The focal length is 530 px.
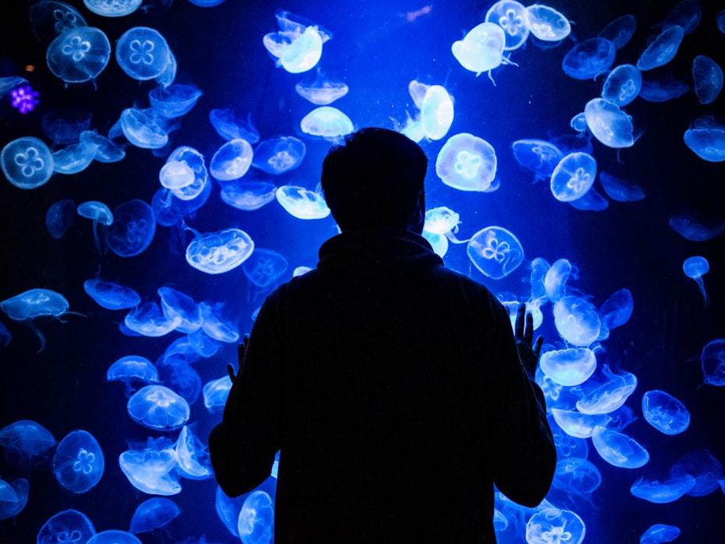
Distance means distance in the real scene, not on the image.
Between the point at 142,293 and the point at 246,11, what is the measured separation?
6.84ft

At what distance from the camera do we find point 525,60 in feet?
12.3

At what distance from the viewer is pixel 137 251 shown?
3.67 m

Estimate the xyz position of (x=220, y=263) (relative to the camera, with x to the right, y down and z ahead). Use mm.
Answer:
(-980, -56, 3676)

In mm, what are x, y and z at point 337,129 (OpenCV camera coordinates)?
(-173, -979, 3667)

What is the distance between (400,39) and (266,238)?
5.45ft

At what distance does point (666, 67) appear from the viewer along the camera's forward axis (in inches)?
147

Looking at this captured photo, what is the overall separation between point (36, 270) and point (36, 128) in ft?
3.16

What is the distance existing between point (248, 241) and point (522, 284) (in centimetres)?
194

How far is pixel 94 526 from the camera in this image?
3.59 m

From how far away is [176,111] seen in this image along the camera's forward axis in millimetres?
3689

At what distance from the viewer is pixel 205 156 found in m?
3.72

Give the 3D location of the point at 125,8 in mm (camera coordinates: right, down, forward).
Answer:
(-1600, -1779, 3609)

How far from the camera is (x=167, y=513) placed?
361 cm

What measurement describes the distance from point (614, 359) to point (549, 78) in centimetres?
203

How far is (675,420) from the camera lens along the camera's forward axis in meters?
3.71

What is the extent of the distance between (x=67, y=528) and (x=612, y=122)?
15.2 ft

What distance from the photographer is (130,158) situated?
3.68 meters
